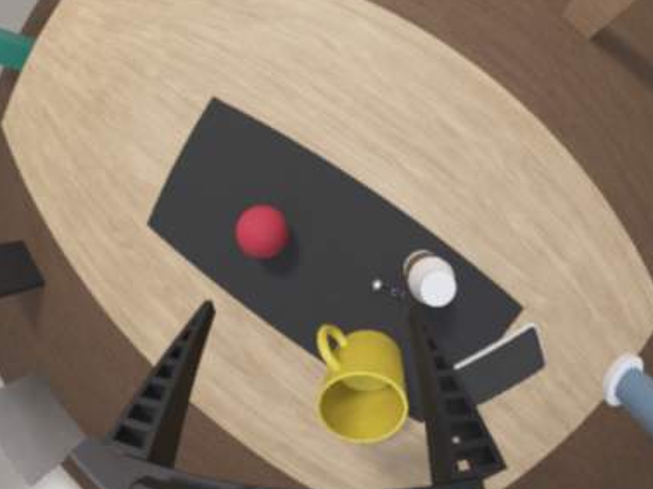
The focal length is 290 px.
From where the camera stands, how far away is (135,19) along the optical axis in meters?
0.36

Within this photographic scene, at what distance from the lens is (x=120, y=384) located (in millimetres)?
1273

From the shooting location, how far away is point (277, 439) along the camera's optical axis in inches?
14.92

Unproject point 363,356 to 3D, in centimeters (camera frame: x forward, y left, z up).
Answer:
(26.9, -3.6, -10.9)

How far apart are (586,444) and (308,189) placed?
184.8 cm

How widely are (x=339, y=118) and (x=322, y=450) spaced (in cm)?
45.9

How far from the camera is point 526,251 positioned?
0.973 ft

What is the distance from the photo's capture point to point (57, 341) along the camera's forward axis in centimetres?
138.2

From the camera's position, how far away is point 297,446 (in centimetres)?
37.4

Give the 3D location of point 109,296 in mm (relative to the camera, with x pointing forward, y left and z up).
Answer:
(412, 380, -83)

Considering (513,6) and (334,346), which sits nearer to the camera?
(334,346)

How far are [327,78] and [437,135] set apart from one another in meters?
0.15

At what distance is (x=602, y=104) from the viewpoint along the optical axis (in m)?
0.74

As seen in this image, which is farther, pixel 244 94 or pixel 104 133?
pixel 104 133

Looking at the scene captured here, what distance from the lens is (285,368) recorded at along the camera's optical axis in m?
0.36

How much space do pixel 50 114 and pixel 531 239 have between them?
36.78 inches

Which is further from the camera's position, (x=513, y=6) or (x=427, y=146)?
(x=513, y=6)
